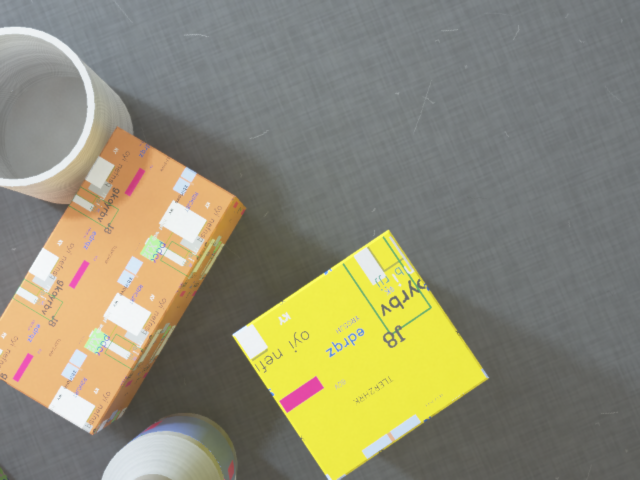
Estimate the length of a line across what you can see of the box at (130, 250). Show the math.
True size ≈ 13.0 cm
Opposite edges: (40, 402), (182, 165)
Apparent size = √((182 − 40)² + (402 − 165)²) = 276 px
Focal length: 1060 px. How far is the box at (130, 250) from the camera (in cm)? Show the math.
Distance from the camera = focal length × true size / apparent size = 1060 × 13.0 / 276 = 49.9 cm
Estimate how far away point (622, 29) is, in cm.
58.1
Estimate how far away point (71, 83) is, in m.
0.575
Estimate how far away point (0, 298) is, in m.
0.574
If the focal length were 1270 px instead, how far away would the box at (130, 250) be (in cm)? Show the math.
Distance from the camera = focal length × true size / apparent size = 1270 × 13.0 / 276 = 59.8 cm
